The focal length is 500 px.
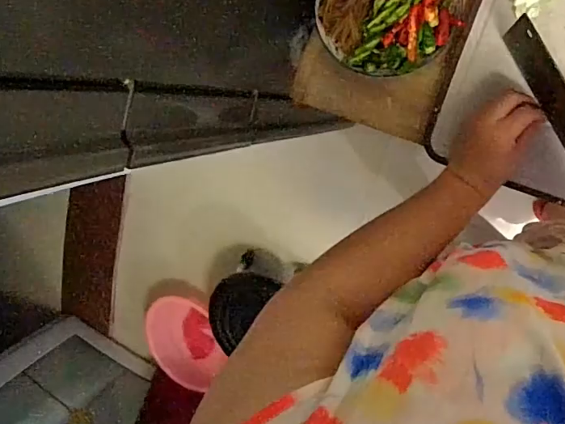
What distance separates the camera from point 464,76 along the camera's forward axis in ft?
1.714

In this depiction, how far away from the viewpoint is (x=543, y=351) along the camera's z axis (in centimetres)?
25.7

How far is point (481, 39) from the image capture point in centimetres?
50.9

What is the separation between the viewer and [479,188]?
1.599ft

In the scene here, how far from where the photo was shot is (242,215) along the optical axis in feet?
5.343

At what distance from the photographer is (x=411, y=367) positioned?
0.877ft

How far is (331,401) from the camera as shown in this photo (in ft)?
0.878
